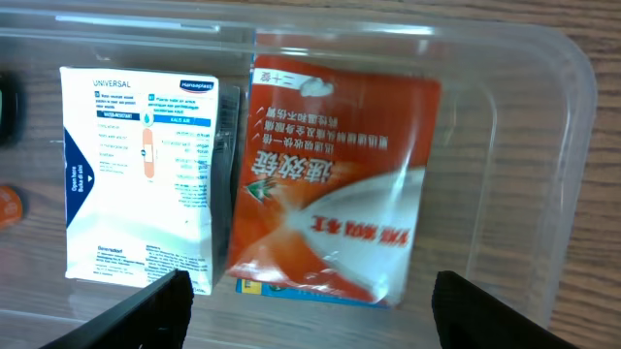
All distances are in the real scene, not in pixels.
Checking: how far is the spot at pixel (530, 251) from the spot at pixel (578, 305)? Roughly is fine.
Answer:
Looks like 5 cm.
Which object has the greater depth, the spot at pixel (400, 227) or the spot at pixel (185, 225)?
Answer:
I think the spot at pixel (185, 225).
Estimate depth: the spot at pixel (566, 254). Roughly is fine.
Answer:
I'd say 18 cm.
